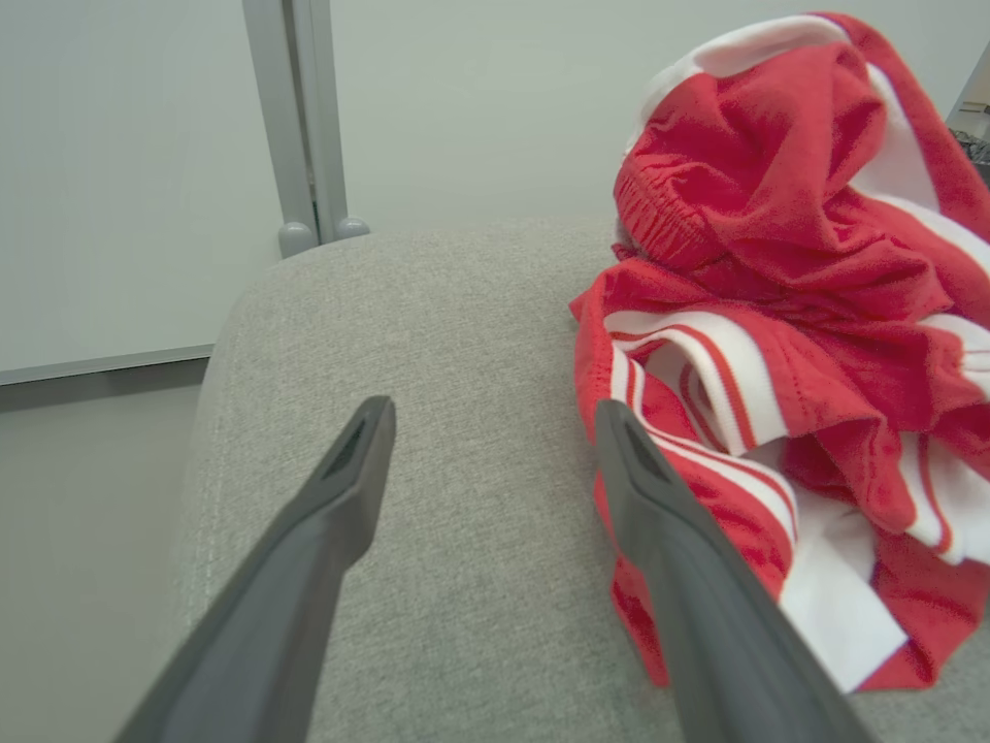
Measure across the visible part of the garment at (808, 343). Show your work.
Real span ≈ 19.2 cm
Opposite edges: (644, 97), (984, 605)
Apparent span = √((984 - 644)² + (605 - 97)²) = 611 px
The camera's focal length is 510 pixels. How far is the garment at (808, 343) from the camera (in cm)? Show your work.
Distance = focal length × real span / apparent span = 510 × 19.2 / 611 = 16.0 cm
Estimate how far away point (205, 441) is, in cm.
24.2
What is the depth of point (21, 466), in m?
0.590
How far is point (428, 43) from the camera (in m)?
0.514
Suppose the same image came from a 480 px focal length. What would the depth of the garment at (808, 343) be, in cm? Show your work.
Distance = focal length × real span / apparent span = 480 × 19.2 / 611 = 15.1 cm
